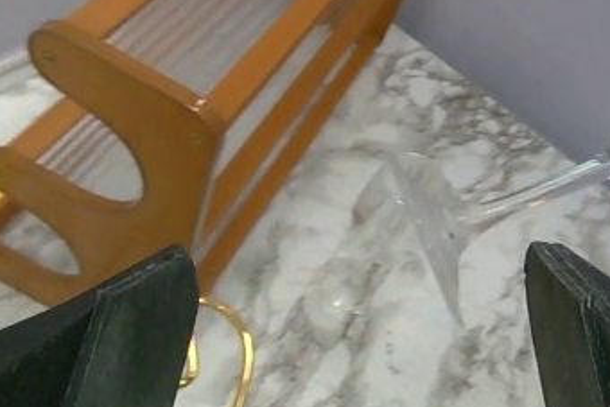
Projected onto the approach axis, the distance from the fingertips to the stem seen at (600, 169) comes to 98 millimeters.
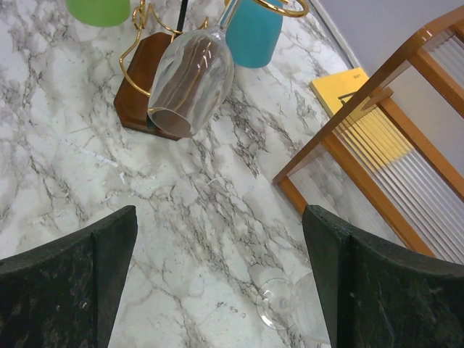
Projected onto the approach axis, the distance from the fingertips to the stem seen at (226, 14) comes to 181 millimeters.
